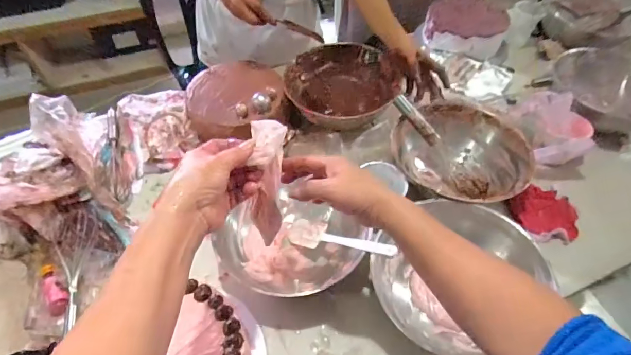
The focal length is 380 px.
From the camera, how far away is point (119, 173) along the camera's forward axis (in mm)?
750

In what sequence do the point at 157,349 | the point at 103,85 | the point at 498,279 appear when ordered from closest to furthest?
1. the point at 157,349
2. the point at 498,279
3. the point at 103,85

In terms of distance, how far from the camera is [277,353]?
54.8cm

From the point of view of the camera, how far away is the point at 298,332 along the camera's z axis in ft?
1.866

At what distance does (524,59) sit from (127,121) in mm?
969

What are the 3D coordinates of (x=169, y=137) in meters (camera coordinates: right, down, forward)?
(-0.310, -0.086, 0.815)

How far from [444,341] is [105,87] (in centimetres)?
200.7

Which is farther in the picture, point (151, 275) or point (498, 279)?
point (498, 279)

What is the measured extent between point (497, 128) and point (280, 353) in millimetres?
542

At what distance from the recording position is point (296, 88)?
86.2 cm

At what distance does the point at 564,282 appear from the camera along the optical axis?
0.657 metres

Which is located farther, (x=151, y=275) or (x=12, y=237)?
(x=12, y=237)

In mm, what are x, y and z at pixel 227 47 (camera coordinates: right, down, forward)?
(-206, -307, 902)

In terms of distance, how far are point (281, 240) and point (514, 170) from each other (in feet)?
1.429

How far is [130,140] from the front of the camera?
797mm

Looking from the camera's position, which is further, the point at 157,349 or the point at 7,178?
the point at 7,178

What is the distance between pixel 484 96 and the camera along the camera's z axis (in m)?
0.872

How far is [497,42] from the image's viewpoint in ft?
3.218

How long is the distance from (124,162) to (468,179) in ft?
2.193

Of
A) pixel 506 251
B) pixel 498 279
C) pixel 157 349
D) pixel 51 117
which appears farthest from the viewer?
pixel 51 117

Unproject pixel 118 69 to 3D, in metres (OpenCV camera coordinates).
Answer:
(-1.086, -0.598, 2.115)

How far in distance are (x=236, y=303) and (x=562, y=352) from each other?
0.436 m

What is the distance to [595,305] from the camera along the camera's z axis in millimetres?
1294
